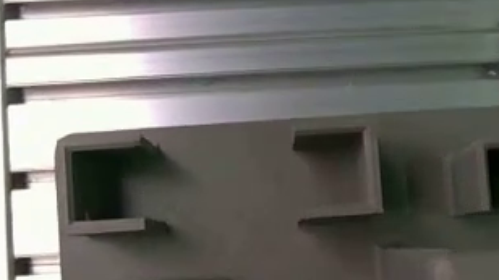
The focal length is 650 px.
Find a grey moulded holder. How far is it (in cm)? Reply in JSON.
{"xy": [98, 164], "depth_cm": 28.0}
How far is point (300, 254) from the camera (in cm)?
28.8
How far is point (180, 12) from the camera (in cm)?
29.9
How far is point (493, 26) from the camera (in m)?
0.302
